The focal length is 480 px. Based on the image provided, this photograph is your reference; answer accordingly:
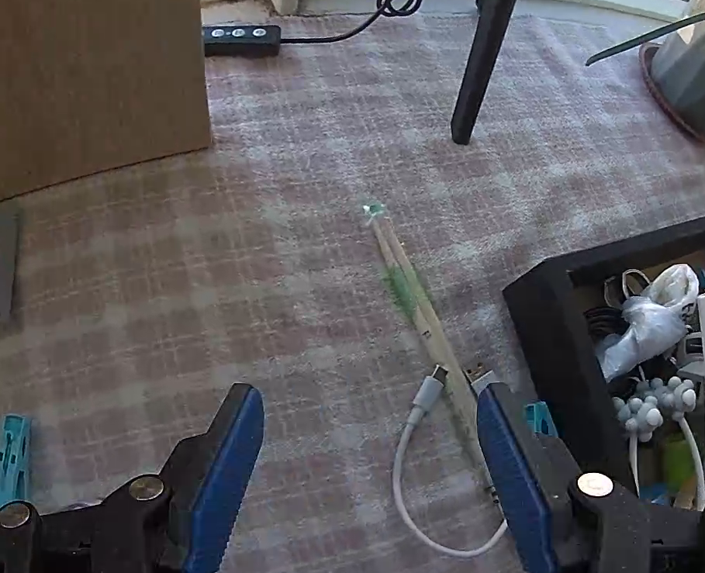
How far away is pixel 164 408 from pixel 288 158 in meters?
0.136

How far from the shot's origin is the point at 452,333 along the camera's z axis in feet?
0.754

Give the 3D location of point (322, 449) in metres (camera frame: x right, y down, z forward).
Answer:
(-0.013, 0.071, 0.199)

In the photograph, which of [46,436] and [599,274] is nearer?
[46,436]

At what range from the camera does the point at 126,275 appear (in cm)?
20.1

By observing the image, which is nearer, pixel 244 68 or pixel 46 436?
pixel 46 436

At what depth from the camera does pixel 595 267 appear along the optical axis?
0.766ft

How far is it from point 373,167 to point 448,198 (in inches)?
1.76

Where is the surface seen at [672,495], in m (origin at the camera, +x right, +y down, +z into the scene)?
(0.185, 0.125, 0.214)

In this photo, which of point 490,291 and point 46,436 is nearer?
point 46,436

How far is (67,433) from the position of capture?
0.570 feet

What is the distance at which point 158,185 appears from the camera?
0.717 ft

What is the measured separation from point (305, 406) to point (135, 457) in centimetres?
7.9

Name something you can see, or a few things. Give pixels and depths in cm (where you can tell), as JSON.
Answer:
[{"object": "black tray", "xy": [542, 301], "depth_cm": 22.2}, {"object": "crumpled plastic bag", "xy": [643, 315], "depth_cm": 21.6}, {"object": "ring-light tripod", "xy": [495, 5]}, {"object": "cable controller", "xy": [240, 40]}, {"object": "white USB cable", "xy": [424, 397]}]

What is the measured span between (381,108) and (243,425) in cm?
21.4

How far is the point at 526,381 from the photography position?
232 mm

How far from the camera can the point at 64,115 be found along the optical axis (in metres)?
0.195

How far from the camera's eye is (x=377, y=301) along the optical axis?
226 millimetres
